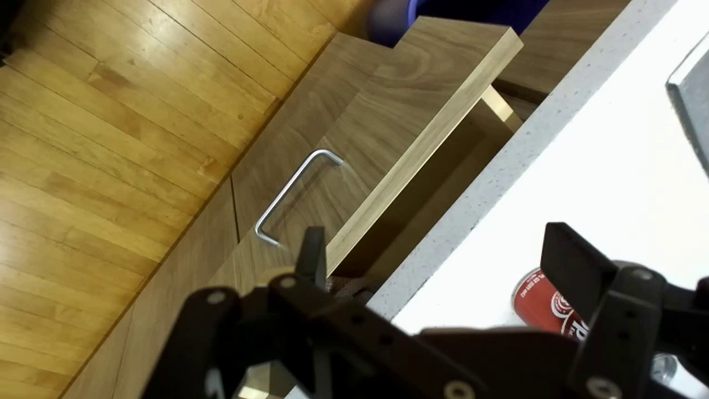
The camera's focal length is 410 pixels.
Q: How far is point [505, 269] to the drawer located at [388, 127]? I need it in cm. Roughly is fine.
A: 16 cm
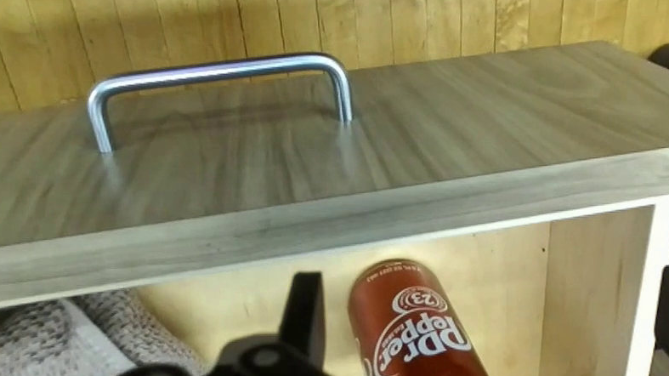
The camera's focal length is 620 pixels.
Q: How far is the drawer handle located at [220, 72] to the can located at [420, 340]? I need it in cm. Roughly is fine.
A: 15 cm
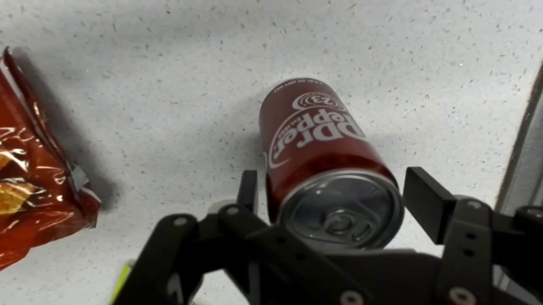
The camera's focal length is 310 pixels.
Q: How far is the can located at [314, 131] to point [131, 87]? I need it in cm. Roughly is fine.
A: 12 cm
